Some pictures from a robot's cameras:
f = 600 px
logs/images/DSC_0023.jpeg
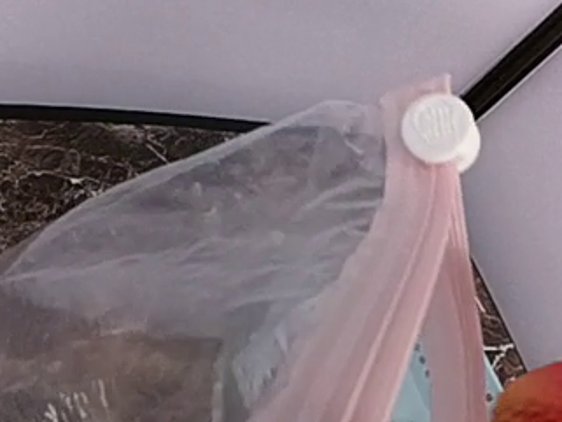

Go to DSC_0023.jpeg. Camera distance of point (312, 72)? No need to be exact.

approx. 65 centimeters

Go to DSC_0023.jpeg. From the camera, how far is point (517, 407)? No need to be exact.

approx. 7 centimeters

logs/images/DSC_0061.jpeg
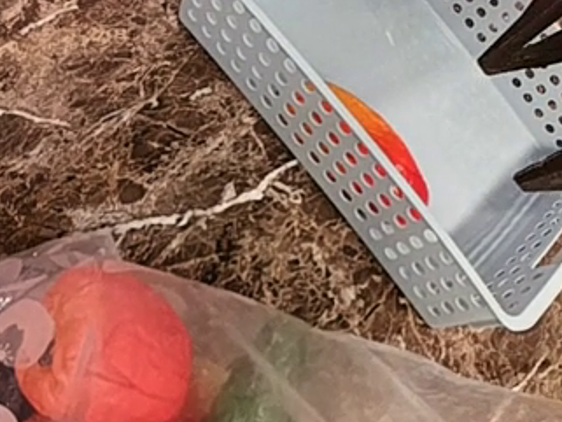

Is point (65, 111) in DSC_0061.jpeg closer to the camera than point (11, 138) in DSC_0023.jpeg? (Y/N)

Y

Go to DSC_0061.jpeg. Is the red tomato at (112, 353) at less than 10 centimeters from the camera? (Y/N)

N

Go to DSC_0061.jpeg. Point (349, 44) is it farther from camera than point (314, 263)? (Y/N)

Y

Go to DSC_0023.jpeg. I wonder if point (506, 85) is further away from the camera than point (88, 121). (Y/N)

Y

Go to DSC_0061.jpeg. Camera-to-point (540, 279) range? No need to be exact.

approx. 33 centimeters

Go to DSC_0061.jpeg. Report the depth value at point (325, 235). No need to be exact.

approx. 38 centimeters

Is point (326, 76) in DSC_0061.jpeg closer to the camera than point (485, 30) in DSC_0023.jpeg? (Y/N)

Y

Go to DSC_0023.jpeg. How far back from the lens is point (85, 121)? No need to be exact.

approx. 52 centimeters

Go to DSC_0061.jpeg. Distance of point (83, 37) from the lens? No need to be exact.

approx. 36 centimeters

